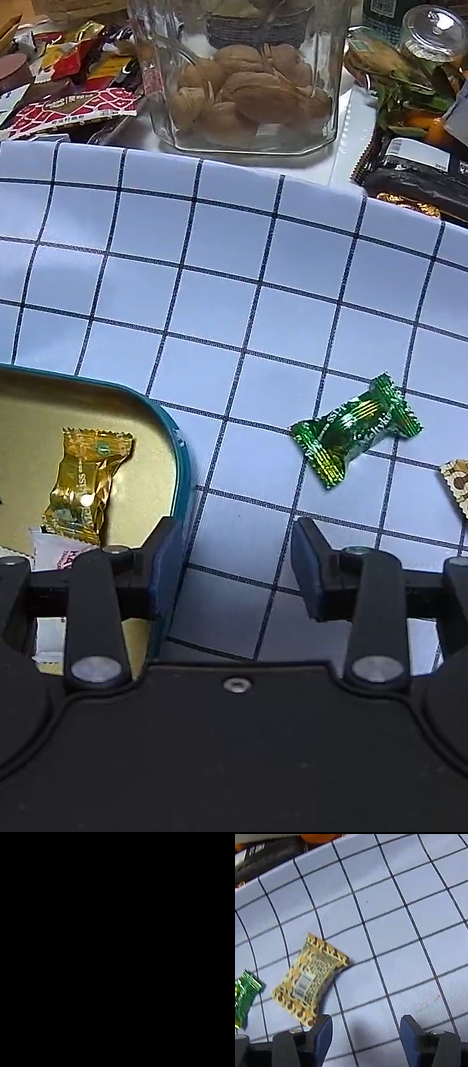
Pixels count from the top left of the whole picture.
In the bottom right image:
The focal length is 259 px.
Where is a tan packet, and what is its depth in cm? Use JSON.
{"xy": [309, 982], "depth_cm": 20.8}
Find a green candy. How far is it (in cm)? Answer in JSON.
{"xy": [242, 999], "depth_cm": 23.3}
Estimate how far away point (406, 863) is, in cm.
23.6
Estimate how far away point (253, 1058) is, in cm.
8.2
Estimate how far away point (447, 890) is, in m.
0.22
